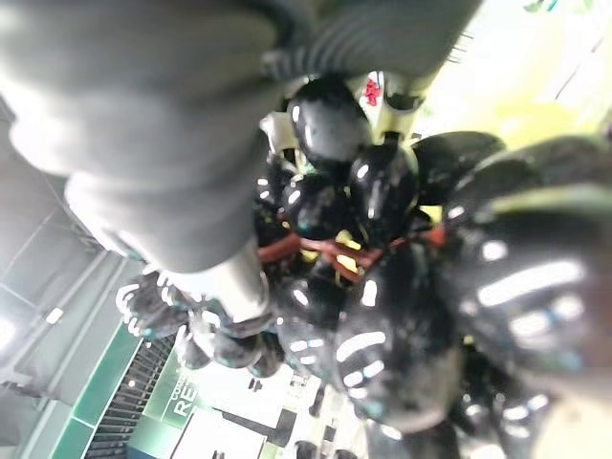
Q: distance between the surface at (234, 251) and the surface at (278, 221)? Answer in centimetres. Approx. 3.2 cm
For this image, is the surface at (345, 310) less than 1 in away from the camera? No
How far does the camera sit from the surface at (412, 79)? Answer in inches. Approx. 2.9 in
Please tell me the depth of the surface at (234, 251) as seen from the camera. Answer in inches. Approx. 2.7 in
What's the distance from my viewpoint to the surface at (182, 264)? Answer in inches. Approx. 2.6 in
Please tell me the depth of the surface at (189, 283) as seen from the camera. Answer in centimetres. Approx. 7.4 cm
